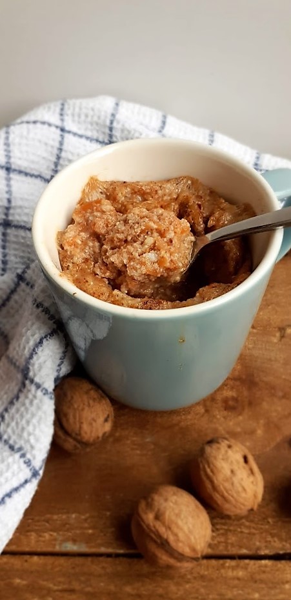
depth at the walnut located at (171, 527) = 0.36 meters
depth at the mug rim located at (148, 311) = 0.34 meters
depth at the white mug interior located at (150, 170) = 0.40 meters
depth at the spot at pixel (290, 417) = 0.41 meters
